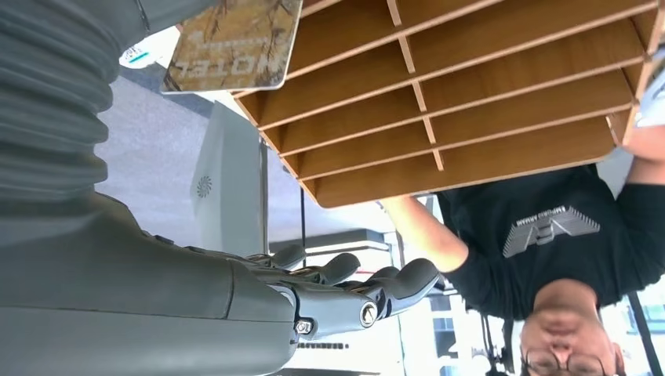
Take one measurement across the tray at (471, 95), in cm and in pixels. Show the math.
True size: about 20.8 cm
Edges: (238, 104), (637, 104)
Apparent size = 637 - 238 = 399 px
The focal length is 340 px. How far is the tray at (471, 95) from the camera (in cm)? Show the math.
Depth = focal length * true size / apparent size = 340 * 20.8 / 399 = 17.7 cm
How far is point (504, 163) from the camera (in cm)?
20.7
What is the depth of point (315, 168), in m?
0.239
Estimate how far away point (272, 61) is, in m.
0.123
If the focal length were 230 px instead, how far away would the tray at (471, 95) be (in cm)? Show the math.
Depth = focal length * true size / apparent size = 230 * 20.8 / 399 = 12.0 cm
